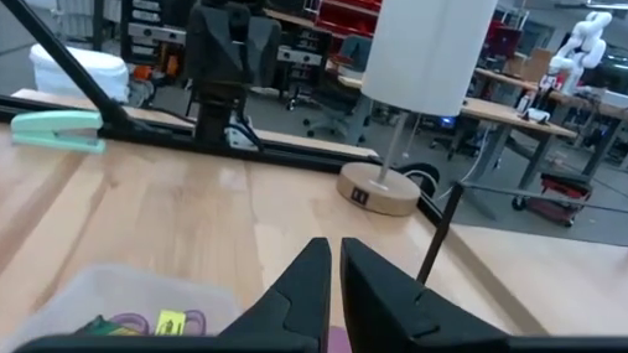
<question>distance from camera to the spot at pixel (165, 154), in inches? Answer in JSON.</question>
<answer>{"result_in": 25.1}</answer>
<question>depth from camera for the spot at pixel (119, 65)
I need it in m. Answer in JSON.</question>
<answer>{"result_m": 1.988}</answer>
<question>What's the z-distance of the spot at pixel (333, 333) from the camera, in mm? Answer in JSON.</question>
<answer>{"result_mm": 369}</answer>
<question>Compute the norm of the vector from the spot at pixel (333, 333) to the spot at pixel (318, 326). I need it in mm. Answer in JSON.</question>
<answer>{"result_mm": 332}</answer>
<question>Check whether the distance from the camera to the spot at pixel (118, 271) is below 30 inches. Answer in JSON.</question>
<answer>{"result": true}</answer>
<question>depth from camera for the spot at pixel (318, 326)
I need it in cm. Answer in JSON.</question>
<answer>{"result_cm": 6.1}</answer>
